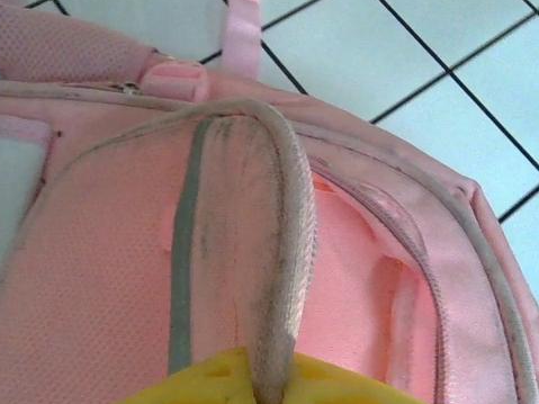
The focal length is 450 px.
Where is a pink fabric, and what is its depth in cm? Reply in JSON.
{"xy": [243, 28], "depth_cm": 31.1}
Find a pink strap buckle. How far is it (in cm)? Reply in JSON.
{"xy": [180, 80], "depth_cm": 22.3}
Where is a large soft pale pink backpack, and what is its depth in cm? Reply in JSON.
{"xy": [125, 240], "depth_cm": 16.8}
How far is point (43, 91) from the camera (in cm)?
21.2
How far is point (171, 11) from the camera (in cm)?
31.0
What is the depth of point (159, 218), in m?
0.17
